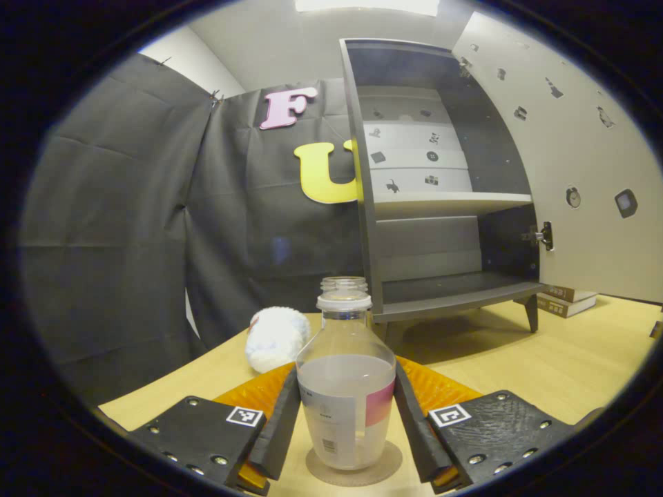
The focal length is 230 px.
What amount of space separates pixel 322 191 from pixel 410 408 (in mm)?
368

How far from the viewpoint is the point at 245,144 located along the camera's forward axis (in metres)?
0.410

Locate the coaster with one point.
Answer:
[356,478]

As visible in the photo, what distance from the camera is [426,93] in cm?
28.2

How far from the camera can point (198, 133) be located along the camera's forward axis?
0.405 metres

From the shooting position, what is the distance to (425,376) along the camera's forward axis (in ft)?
0.302

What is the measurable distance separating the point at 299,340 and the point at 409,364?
106 millimetres

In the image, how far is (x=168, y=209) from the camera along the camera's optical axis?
1.125ft

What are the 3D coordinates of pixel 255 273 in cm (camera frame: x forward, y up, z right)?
(38.6, -5.2, -14.0)

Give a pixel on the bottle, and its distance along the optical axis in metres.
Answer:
(344, 386), 0.080 metres

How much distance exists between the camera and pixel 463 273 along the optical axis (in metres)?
0.265

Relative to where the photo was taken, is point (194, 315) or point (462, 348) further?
point (194, 315)

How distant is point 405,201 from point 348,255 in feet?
0.702

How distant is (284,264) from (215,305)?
0.178 meters

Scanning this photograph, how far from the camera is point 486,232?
250mm

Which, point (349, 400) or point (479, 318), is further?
point (479, 318)

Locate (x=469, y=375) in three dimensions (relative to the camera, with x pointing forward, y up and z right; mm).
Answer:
(130, -122, 115)

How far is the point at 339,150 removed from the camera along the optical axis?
1.255ft

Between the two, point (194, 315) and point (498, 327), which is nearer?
point (498, 327)
